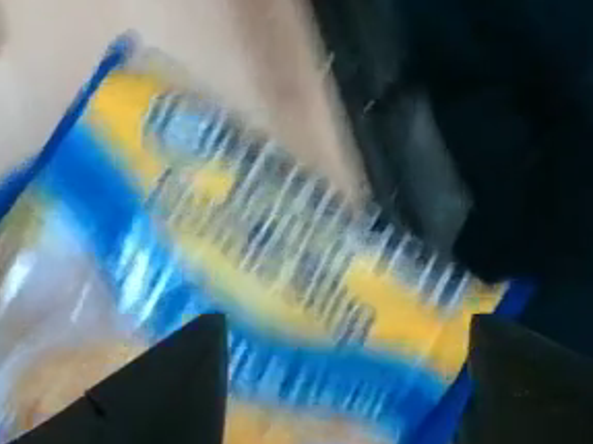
Is the spot at pixel x=366, y=19 less than 200 millimetres from the camera? (yes/no)
No
In terms of depth, which comes first from the camera: the spot at pixel x=168, y=124 or the spot at pixel x=366, y=13?
The spot at pixel x=168, y=124
Is the spot at pixel x=182, y=343 out past 50 millimetres from the camera? (yes/no)
Yes
